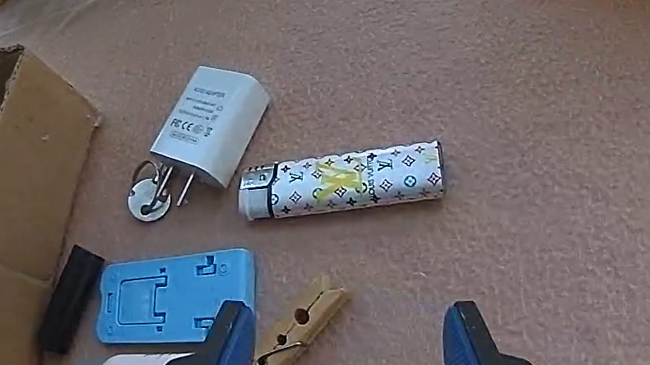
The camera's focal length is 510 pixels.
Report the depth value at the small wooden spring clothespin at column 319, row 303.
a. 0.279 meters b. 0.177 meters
b

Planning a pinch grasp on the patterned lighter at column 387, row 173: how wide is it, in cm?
2.2 centimeters

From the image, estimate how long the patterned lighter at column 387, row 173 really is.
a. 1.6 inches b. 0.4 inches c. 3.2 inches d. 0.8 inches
c

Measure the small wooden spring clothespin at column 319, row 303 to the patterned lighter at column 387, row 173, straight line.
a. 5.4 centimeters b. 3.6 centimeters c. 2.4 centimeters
a

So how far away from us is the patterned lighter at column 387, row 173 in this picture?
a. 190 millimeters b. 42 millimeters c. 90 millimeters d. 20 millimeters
a

